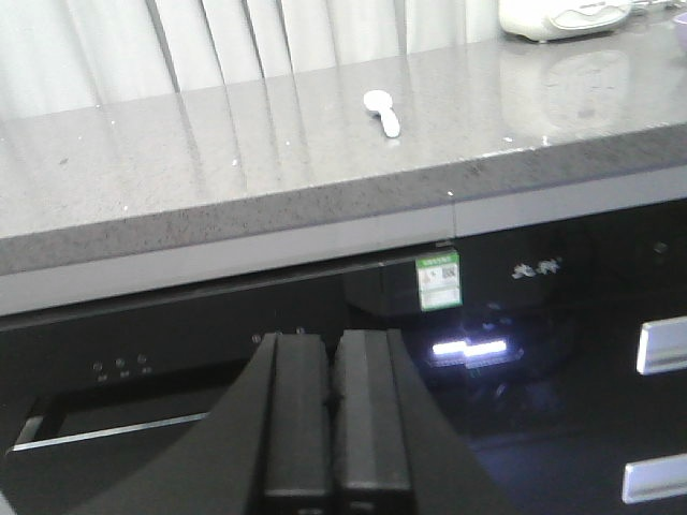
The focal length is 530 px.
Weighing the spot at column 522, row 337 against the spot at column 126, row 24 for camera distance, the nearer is the spot at column 522, row 337.
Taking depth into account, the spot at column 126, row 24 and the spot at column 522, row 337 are ninety-four centimetres apart.
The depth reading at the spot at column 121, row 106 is one hundred seven centimetres.
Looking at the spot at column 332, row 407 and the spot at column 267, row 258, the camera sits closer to the spot at column 332, row 407.
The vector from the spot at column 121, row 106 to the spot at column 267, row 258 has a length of sixty-eight centimetres.
